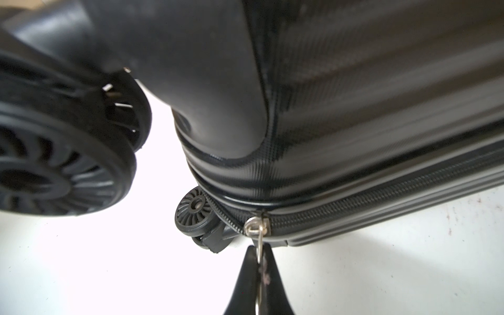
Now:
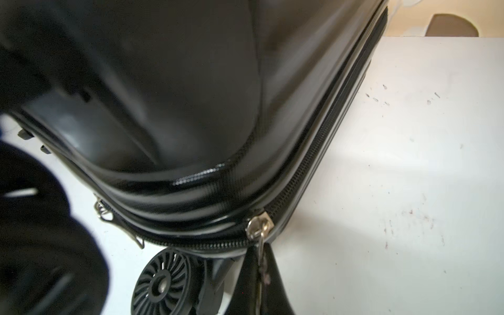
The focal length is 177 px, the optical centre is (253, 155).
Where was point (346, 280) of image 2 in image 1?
[406, 261]
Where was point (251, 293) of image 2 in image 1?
on the gripper
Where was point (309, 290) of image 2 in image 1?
[365, 267]
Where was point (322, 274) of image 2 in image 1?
[379, 253]
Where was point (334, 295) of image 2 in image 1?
[392, 274]
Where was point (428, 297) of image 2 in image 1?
out of view
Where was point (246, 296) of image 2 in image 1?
on the gripper
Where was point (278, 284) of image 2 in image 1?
on the gripper
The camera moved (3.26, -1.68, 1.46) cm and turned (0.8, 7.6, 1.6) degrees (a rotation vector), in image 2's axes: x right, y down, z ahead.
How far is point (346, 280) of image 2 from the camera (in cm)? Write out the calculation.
Match in image 1: (406, 261)
Lens distortion: small, but non-square pixels can throw off triangulation
Depth ~ 15.5 cm
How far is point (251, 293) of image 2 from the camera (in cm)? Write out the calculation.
Match in image 1: it moves with the camera, so can't triangulate
Depth ~ 6.5 cm
